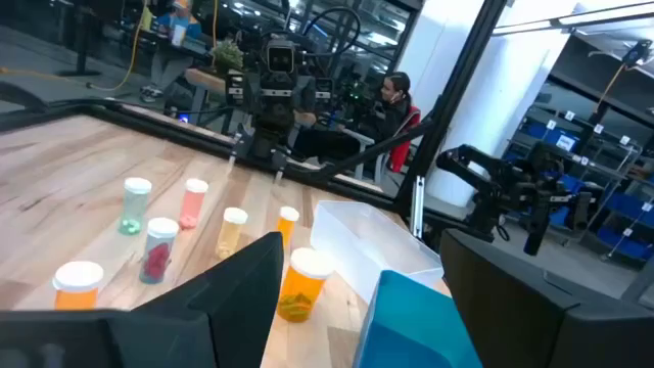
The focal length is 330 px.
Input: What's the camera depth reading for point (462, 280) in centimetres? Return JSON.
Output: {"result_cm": 9.1}
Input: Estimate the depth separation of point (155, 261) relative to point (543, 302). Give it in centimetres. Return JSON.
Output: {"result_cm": 25.6}
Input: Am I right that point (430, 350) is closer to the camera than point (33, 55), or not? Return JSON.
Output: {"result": true}
